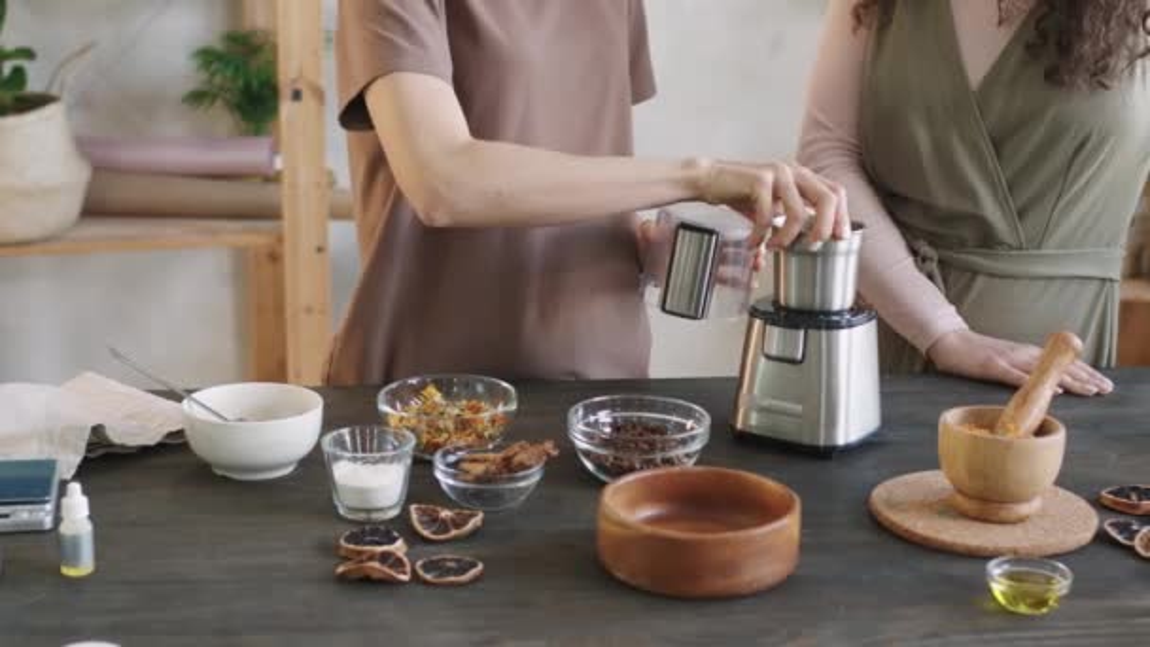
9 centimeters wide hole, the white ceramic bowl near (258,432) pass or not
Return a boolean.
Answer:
False
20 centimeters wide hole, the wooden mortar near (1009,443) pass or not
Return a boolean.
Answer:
True
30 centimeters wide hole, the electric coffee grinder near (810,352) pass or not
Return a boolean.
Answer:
True
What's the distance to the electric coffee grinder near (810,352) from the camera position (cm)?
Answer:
Estimated at 206.0 centimeters.
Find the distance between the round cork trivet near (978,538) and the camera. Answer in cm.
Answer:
It's 185.7 centimeters away.
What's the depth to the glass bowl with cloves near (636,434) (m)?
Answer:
2.019 meters from the camera.
